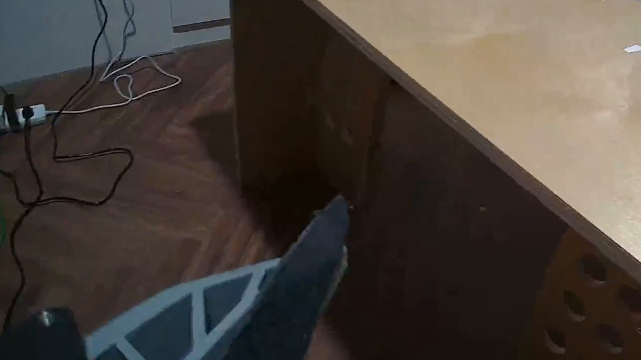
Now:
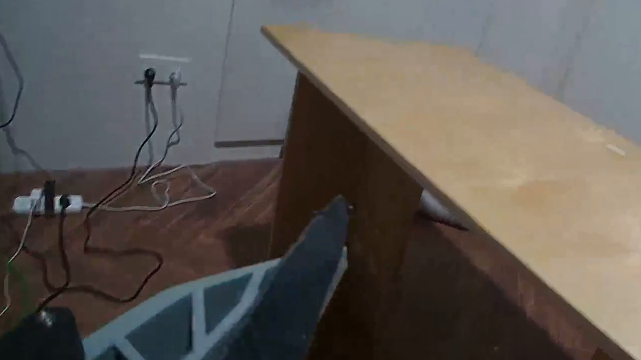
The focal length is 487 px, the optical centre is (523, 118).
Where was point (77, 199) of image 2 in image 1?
[39, 108]
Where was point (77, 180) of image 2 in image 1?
[36, 89]
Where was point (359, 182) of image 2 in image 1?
[321, 53]
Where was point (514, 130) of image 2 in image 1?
out of view
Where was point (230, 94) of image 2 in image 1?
out of view
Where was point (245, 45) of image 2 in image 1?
out of view
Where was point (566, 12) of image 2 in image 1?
out of view
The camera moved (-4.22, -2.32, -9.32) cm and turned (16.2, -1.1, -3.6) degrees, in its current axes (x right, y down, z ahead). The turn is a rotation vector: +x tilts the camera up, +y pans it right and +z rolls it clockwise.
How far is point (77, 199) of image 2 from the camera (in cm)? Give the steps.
In image 1: (39, 108)
Lens distortion: too large to triangulate
Depth by eye ~ 130.4 cm
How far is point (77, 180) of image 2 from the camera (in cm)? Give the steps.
In image 1: (36, 89)
Lens distortion: too large to triangulate
Depth by eye ~ 141.9 cm
